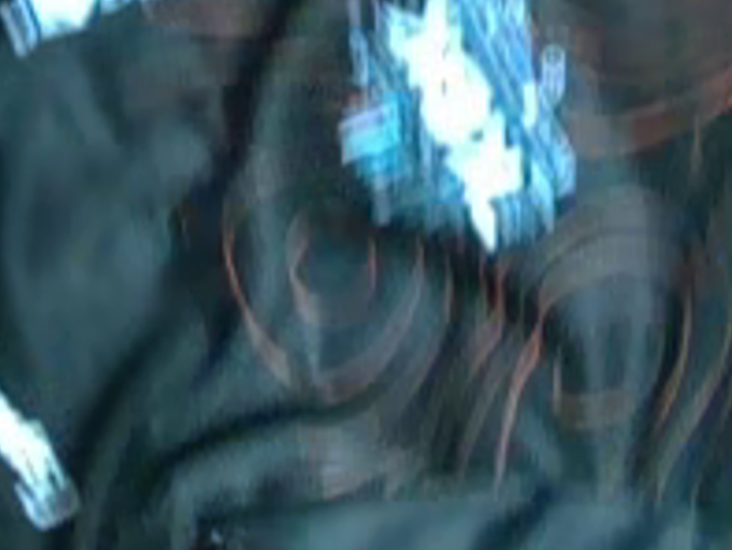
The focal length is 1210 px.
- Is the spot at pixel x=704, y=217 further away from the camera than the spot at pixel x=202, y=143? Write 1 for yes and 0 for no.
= 1
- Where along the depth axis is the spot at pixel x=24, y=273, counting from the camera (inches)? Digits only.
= 11.3
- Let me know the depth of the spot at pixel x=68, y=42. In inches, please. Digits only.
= 11.0
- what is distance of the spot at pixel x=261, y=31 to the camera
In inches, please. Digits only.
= 11.8
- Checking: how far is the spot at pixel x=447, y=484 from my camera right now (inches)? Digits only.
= 12.9
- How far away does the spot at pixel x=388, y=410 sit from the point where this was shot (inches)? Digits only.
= 12.6
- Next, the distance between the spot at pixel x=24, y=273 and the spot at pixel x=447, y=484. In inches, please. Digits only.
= 4.9
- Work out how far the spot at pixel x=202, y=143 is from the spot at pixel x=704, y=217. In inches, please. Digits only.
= 6.0
